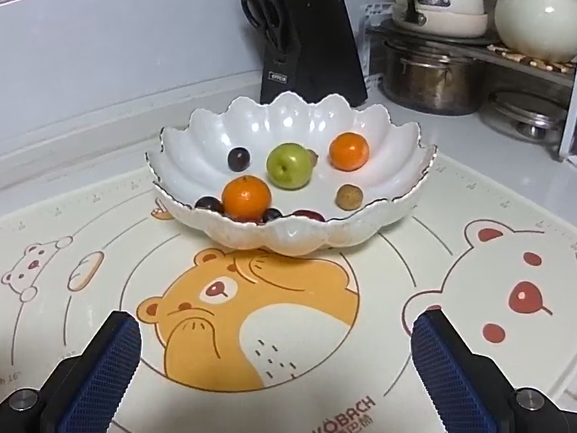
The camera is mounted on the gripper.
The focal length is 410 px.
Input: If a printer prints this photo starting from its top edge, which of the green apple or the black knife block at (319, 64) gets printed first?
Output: the black knife block
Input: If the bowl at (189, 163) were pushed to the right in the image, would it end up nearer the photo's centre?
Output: yes
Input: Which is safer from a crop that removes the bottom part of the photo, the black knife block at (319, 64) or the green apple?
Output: the black knife block
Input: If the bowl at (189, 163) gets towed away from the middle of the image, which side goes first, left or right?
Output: left
